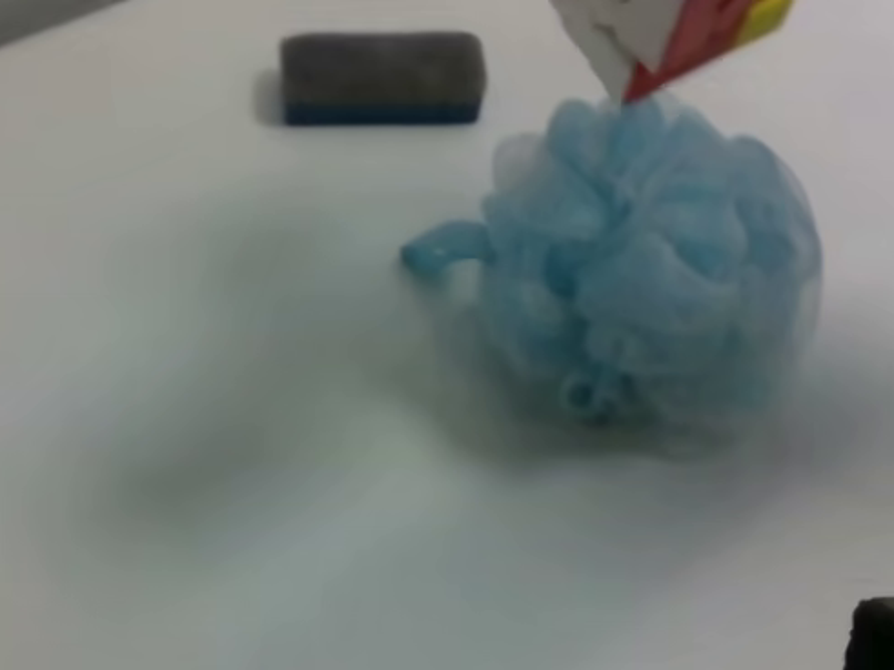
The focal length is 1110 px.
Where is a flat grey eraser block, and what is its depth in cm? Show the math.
Position in the image: (379, 77)
Endpoints: (279, 78), (485, 78)
Apparent span = 485 − 279 = 206 px
True span ≈ 11.2 cm
Depth = focal length × true span / apparent span = 1110 × 11.2 / 206 = 60.3 cm
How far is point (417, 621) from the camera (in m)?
0.427
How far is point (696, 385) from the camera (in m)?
0.454
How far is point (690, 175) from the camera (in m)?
0.426
